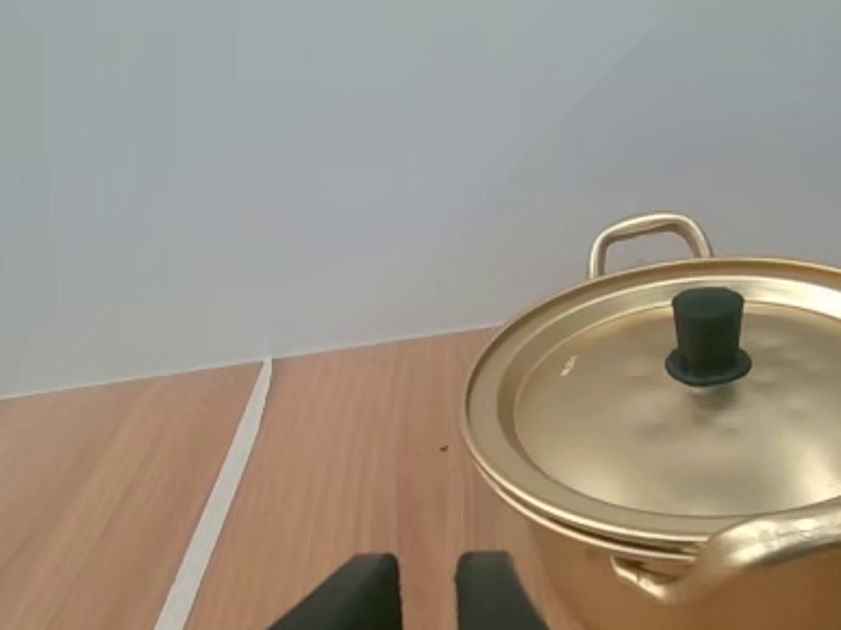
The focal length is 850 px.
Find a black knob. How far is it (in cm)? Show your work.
Pixel: (711, 357)
Edges: (708, 287), (708, 385)
Apparent size = 385 − 287 = 98 px
Physical size ≈ 3.1 cm
Depth = focal length × physical size ÷ apparent size = 850 × 3.1 ÷ 98 = 26.9 cm
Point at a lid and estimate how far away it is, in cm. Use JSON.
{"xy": [676, 400], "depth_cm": 27.0}
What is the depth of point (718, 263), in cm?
34.6
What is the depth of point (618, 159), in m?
0.450
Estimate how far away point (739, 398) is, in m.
0.265
